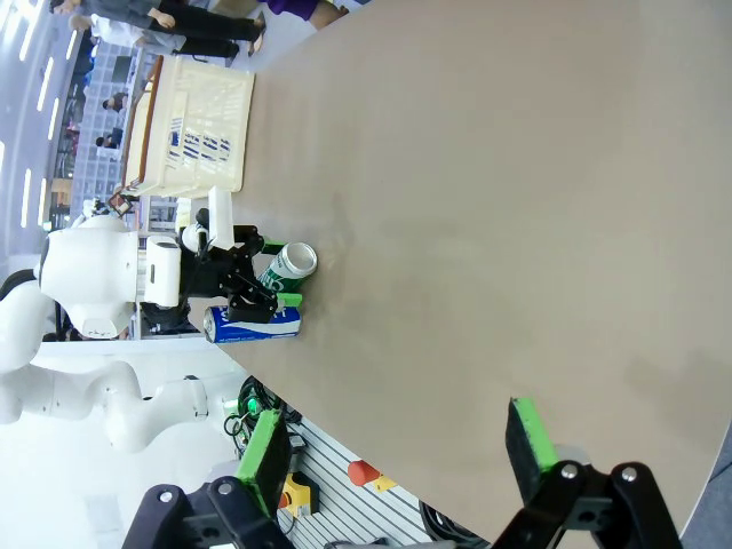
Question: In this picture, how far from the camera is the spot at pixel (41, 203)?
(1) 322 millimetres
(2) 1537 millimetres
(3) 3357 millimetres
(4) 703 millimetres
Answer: (3) 3357 millimetres

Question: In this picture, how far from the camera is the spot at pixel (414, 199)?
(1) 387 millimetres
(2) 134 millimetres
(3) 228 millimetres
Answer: (1) 387 millimetres

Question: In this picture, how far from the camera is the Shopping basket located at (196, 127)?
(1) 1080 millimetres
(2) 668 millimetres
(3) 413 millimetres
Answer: (2) 668 millimetres

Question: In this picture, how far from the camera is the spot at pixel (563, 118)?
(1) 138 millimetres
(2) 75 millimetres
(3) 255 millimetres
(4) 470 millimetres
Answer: (3) 255 millimetres

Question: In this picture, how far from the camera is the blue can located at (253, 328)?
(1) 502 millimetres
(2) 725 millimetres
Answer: (1) 502 millimetres

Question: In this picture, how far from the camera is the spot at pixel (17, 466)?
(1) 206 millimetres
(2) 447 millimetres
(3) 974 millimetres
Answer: (3) 974 millimetres

